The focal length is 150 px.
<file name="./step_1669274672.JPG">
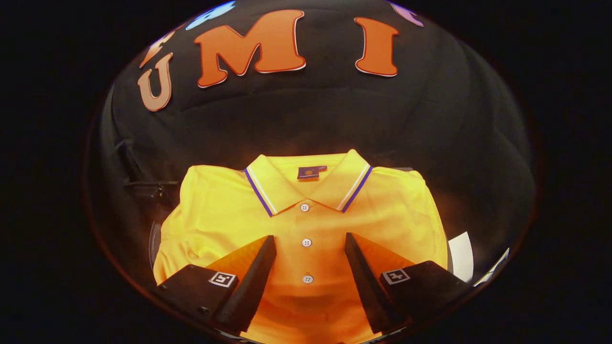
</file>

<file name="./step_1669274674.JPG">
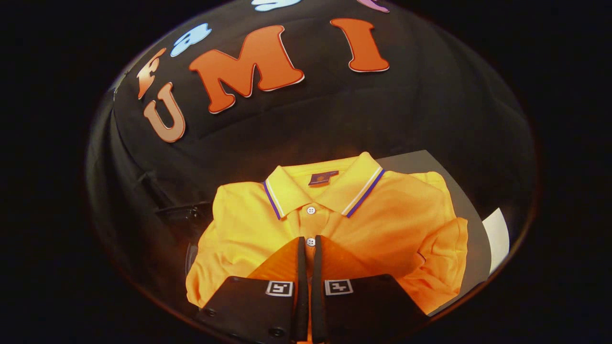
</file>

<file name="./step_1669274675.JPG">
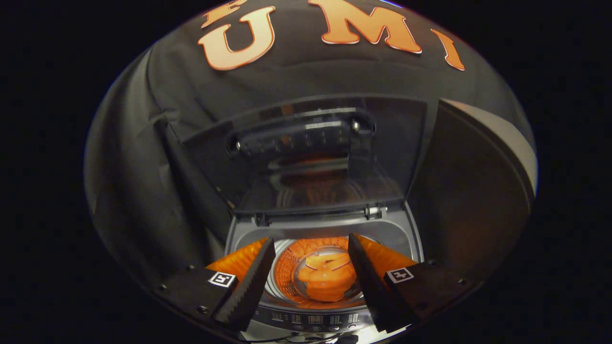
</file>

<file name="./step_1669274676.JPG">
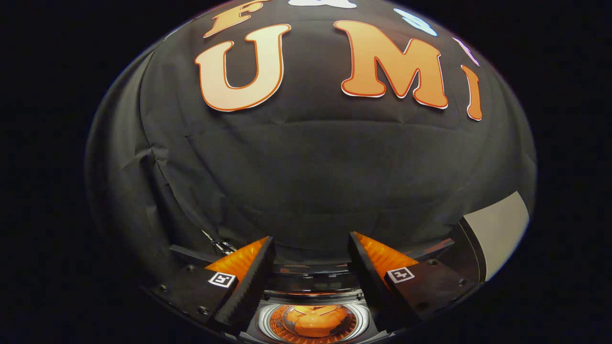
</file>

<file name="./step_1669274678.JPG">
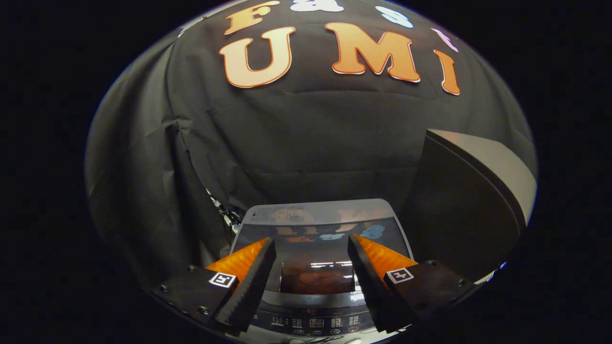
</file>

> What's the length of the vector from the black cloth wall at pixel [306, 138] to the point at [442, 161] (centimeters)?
47.5
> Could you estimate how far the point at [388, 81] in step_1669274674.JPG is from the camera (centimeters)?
42.3
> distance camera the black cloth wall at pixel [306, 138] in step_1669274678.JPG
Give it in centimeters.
57.8
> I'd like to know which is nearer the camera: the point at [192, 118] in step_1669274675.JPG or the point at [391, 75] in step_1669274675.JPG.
point at [391, 75] in step_1669274675.JPG
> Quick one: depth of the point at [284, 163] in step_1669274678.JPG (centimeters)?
64.8
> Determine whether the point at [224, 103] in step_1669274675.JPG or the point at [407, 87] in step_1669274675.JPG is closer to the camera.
point at [407, 87] in step_1669274675.JPG
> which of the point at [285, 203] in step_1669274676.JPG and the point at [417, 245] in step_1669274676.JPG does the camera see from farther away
point at [417, 245] in step_1669274676.JPG
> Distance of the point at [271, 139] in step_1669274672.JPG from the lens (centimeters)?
58.6
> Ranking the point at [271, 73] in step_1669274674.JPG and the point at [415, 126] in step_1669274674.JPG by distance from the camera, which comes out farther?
point at [415, 126] in step_1669274674.JPG
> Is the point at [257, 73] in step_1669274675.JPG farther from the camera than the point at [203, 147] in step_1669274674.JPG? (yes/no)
No.
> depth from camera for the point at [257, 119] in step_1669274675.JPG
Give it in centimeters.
17.9
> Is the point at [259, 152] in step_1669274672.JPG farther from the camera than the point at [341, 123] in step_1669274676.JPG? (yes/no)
Yes.
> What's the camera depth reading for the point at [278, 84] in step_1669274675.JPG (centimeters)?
42.7
